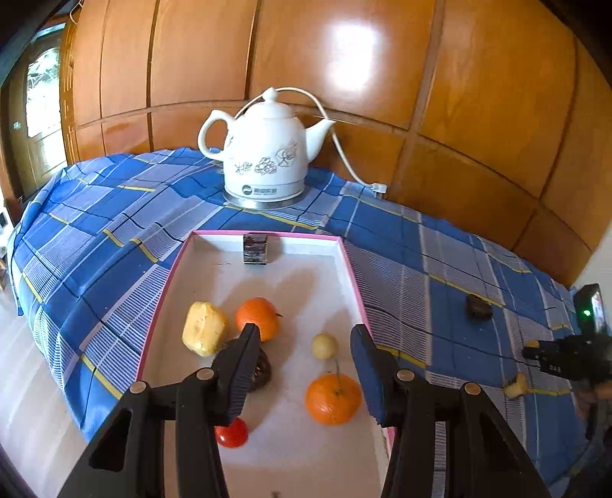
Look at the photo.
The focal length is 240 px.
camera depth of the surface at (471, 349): 0.227 m
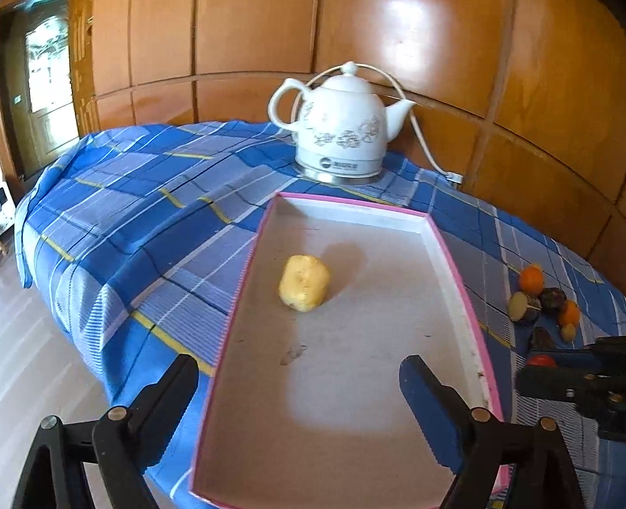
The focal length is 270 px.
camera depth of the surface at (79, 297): 0.196 m
